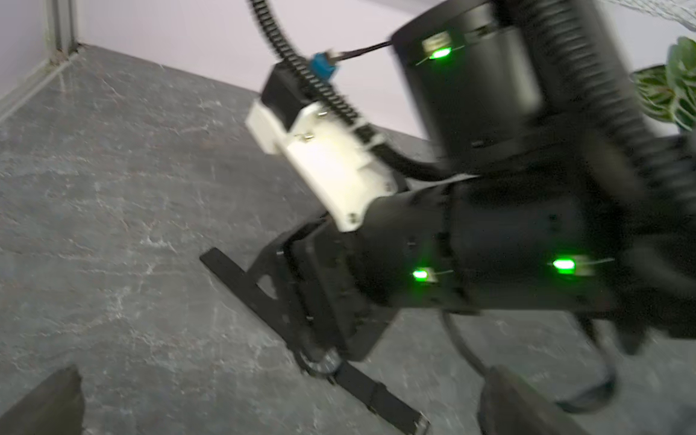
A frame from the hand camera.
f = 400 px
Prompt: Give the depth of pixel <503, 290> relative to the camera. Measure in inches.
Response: 6.7 inches

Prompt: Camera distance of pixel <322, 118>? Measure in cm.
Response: 22.0 centimetres

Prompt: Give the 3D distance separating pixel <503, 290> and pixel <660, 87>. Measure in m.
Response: 0.429 metres

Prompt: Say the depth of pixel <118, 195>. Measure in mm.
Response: 379 millimetres

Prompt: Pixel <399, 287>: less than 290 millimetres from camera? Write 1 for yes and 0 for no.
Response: 1

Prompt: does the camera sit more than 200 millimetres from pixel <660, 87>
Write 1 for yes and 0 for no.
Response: 1

